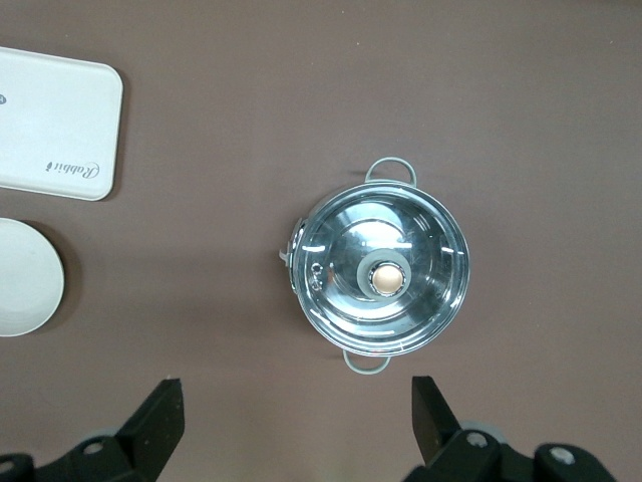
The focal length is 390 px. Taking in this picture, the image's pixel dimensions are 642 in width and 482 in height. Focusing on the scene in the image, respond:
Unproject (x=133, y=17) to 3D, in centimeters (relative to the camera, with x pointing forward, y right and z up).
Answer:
(61.7, -30.5, 36.1)

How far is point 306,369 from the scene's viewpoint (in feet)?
2.236

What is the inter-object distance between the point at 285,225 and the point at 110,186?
11.66 inches

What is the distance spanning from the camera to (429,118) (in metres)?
0.638

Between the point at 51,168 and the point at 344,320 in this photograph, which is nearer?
the point at 344,320

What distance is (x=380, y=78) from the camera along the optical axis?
0.631 meters

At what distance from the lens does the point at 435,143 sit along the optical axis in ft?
2.106

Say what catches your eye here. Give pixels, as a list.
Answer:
- glass lid (380, 265)

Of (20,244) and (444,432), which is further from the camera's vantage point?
(20,244)

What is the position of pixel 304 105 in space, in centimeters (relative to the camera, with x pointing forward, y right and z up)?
(63.4, -3.1, 22.3)

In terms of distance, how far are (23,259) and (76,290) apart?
9.6 centimetres

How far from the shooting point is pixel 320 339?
0.677 m

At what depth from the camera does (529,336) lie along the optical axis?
679mm

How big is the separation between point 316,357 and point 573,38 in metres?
0.681

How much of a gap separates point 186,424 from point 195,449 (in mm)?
51

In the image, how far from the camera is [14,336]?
2.185 ft

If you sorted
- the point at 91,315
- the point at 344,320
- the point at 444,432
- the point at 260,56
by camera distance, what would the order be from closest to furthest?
the point at 444,432, the point at 344,320, the point at 260,56, the point at 91,315

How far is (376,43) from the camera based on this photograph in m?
0.625
